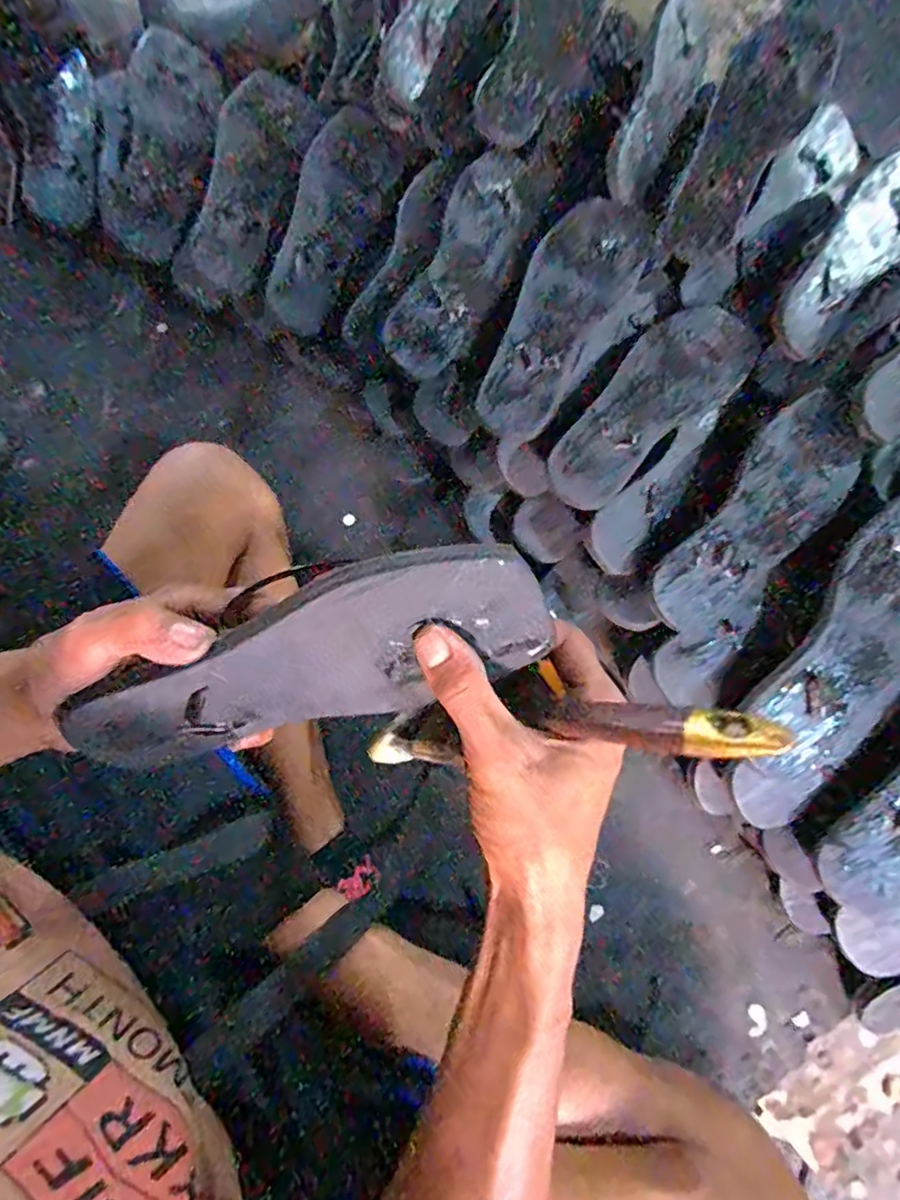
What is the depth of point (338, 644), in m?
0.268
